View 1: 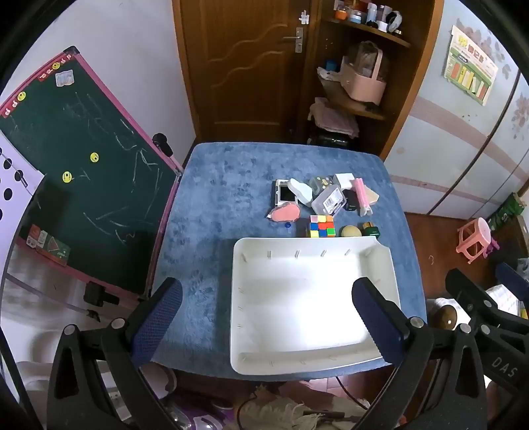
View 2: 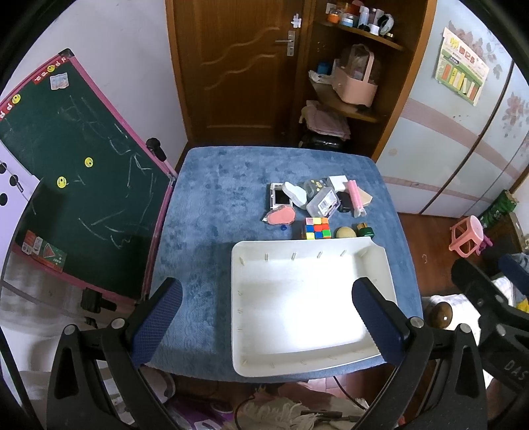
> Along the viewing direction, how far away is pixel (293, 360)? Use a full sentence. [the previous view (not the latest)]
Pixel (293, 360) lies at roughly 12.8 inches from the camera.
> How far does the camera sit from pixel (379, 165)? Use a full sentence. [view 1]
The camera sees pixel (379, 165) at a depth of 23.9 inches.
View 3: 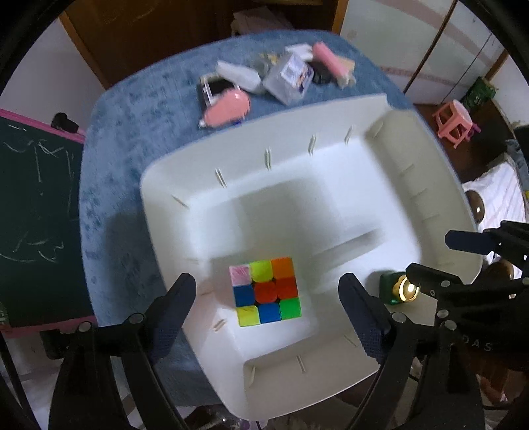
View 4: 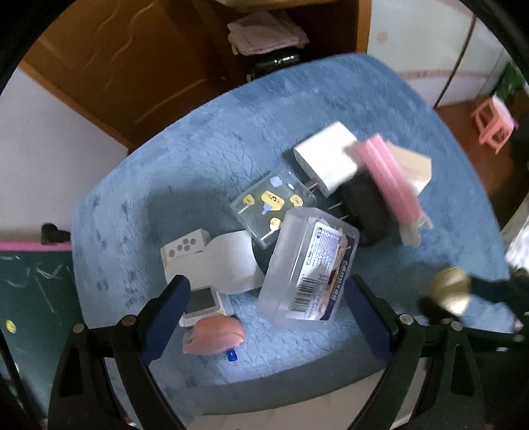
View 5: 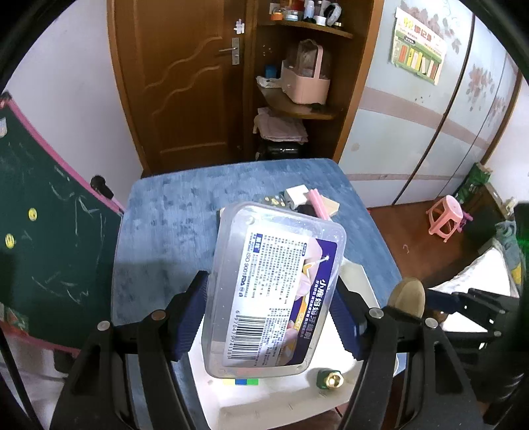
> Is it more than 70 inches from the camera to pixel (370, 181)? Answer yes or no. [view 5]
No
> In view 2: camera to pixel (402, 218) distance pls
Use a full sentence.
The distance between the lens and pixel (402, 218) is 53.3 inches.
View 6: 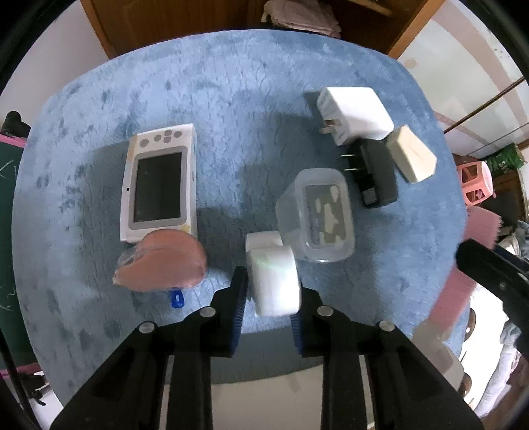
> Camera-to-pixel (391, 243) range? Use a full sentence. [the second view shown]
The photo places pixel (391, 243) at a depth of 18.7 inches.
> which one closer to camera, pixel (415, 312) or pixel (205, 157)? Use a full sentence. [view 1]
In the comparison between pixel (415, 312) and pixel (205, 157), the closer to the camera is pixel (415, 312).
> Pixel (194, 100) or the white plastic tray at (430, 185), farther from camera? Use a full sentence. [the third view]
In terms of distance to the camera, between pixel (194, 100) and the white plastic tray at (430, 185) the larger belongs to pixel (194, 100).
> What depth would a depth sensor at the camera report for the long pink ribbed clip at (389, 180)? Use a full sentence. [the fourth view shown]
The long pink ribbed clip at (389, 180) lies at roughly 5.6 inches from the camera.
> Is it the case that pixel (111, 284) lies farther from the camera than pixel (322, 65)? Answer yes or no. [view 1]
No
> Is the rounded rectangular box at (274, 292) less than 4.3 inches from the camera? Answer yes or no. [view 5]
Yes
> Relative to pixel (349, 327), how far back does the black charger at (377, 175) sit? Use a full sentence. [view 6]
The black charger at (377, 175) is more remote from the camera than pixel (349, 327) by 3.1 inches.
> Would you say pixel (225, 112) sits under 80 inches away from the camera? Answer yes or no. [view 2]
Yes
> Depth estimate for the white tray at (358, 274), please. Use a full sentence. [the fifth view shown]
The distance between the camera and the white tray at (358, 274) comes out to 13.3 inches.
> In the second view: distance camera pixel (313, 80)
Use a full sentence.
Pixel (313, 80) is at a depth of 38.4 inches.
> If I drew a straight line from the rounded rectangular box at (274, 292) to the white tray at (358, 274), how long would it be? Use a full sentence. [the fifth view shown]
The distance separating the rounded rectangular box at (274, 292) and the white tray at (358, 274) is roughly 12.2 inches.
